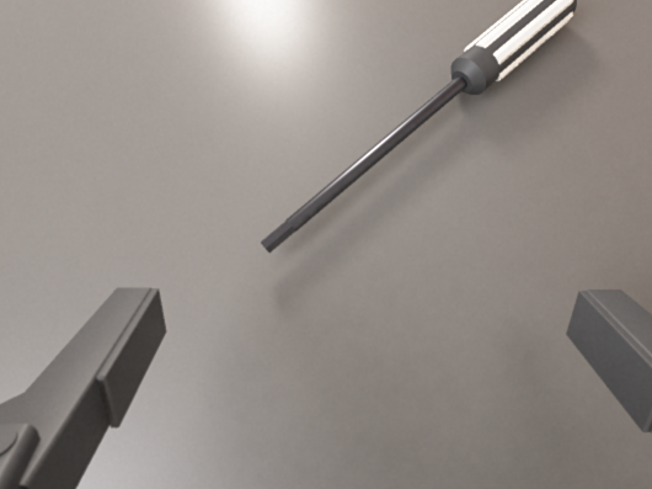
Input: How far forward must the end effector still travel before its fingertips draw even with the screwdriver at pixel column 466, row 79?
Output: 67 mm
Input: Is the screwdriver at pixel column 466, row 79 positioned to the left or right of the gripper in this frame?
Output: right
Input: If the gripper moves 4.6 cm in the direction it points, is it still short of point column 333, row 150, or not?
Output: yes
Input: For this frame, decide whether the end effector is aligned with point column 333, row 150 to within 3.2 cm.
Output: yes
